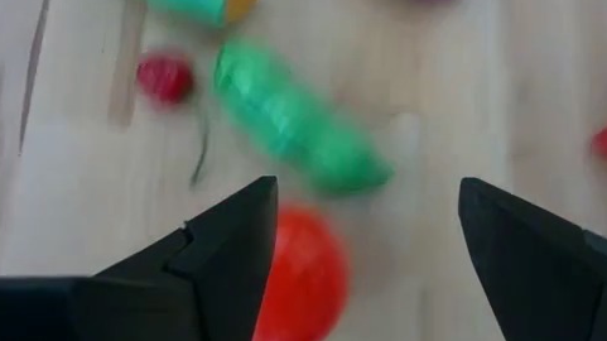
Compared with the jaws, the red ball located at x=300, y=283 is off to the left.
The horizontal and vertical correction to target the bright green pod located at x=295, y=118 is 1 inch left and 0 inches up.
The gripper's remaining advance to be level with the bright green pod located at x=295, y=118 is 2 inches.
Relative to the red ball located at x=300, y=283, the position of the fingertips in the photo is higher.
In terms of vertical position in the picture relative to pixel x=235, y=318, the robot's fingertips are further up.
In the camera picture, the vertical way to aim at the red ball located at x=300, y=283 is down.
